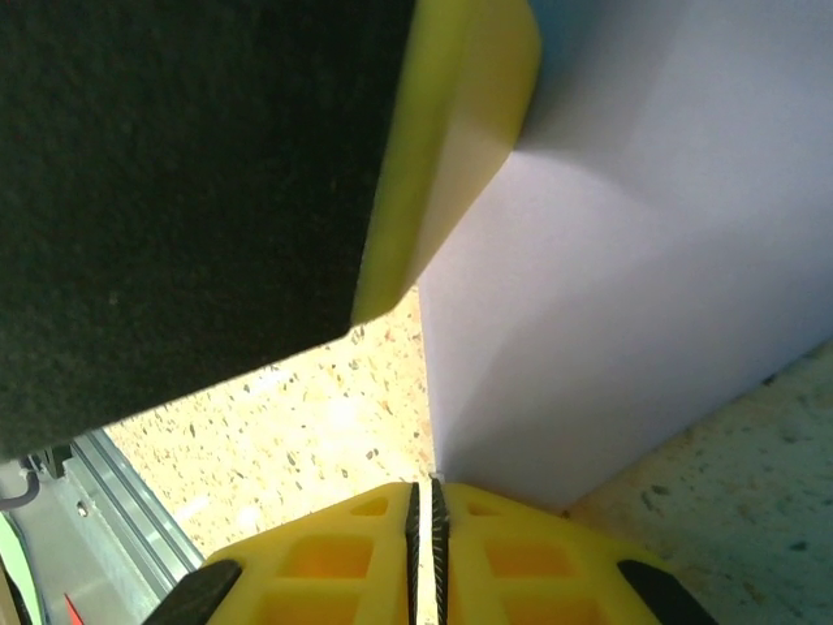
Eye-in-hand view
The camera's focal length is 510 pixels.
TCP correction for the paper near (626, 287) ... 3 cm to the right / 5 cm up
